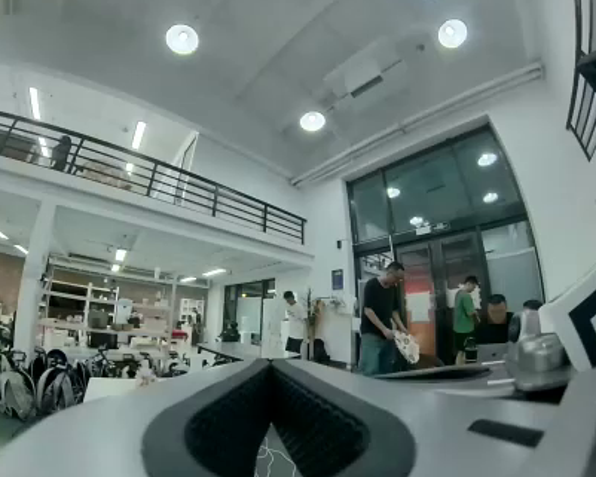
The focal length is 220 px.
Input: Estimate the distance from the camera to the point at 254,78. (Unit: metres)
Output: 4.18
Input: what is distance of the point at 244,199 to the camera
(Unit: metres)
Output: 4.78
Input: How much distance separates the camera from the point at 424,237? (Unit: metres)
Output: 4.12
